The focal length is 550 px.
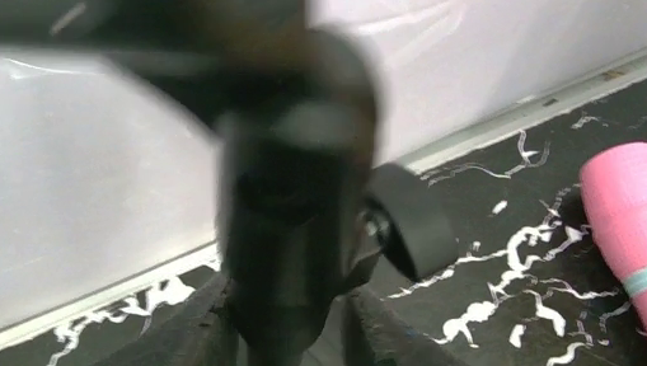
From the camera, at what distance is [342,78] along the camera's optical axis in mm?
81

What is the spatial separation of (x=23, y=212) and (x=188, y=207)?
69mm

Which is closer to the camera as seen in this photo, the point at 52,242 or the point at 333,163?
the point at 333,163

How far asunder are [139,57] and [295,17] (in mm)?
22

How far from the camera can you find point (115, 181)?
0.701ft

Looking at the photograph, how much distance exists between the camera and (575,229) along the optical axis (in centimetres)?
28.9

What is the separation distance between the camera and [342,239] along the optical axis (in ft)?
0.322

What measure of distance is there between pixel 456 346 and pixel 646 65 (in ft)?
0.850

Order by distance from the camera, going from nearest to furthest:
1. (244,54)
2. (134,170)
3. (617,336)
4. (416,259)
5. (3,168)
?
(244,54) → (416,259) → (3,168) → (134,170) → (617,336)

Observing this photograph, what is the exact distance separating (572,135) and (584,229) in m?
0.063

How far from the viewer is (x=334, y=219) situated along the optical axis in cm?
9.2

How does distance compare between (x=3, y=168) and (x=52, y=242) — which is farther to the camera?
(x=52, y=242)

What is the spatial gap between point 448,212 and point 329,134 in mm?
218

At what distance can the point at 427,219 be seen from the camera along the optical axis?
0.354ft

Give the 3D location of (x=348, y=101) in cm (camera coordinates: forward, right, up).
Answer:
(8.2, 0.4, 1.2)

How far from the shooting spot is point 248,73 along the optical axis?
2.99 inches

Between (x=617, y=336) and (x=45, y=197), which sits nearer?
(x=45, y=197)

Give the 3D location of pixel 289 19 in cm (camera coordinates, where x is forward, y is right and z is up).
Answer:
(7.5, -0.5, 2.2)

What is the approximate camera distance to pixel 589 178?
0.278 m

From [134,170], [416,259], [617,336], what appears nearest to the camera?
[416,259]

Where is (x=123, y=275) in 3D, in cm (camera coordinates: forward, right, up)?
(25.2, -9.4, -4.3)

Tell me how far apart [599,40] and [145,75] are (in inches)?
13.34

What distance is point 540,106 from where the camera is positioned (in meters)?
0.337
